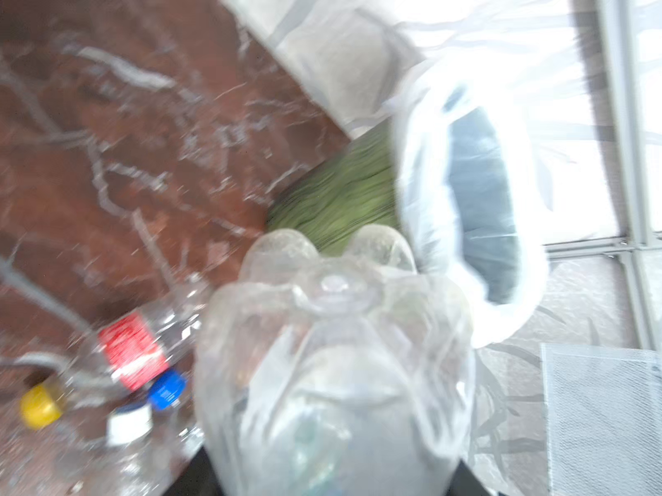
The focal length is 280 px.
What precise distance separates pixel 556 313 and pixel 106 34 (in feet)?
3.288

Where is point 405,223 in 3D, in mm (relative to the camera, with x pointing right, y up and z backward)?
(56, 17, -210)

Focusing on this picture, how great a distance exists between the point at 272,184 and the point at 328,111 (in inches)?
8.04

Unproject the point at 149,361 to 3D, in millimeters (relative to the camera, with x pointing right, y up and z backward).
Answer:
(-160, -94, -243)

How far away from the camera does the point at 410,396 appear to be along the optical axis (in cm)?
6.1

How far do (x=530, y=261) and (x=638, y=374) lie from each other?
0.513 meters

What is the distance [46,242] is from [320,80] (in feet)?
1.534

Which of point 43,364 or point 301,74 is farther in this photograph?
point 301,74

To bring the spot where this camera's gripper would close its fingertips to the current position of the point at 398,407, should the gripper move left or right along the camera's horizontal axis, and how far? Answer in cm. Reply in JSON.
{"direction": "right", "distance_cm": 1.7}

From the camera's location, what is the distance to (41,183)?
0.250m

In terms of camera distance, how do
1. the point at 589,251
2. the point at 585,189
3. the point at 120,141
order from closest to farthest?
the point at 120,141 < the point at 585,189 < the point at 589,251

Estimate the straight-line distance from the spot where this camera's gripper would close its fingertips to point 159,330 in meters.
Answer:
0.218

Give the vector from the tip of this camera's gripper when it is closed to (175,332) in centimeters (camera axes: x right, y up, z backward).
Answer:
(-14.2, -2.3, -16.3)

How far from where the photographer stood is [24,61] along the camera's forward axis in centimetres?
25.1

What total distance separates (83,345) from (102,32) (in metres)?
0.305

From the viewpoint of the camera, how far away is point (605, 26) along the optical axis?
339mm

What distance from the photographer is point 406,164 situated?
7.83 inches

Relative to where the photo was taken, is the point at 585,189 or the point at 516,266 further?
the point at 585,189

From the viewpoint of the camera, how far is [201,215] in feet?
1.130

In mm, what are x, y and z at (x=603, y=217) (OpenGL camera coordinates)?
(635, 67, -659)

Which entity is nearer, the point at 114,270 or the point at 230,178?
the point at 114,270

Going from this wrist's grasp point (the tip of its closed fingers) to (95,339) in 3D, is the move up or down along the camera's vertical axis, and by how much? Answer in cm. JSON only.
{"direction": "down", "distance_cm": 3.1}

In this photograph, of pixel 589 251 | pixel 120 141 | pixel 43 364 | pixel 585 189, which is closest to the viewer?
pixel 43 364

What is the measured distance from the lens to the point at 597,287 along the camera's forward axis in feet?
2.267

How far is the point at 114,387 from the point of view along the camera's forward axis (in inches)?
10.56

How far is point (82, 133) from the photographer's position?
27.4cm

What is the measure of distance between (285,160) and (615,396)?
0.781 metres
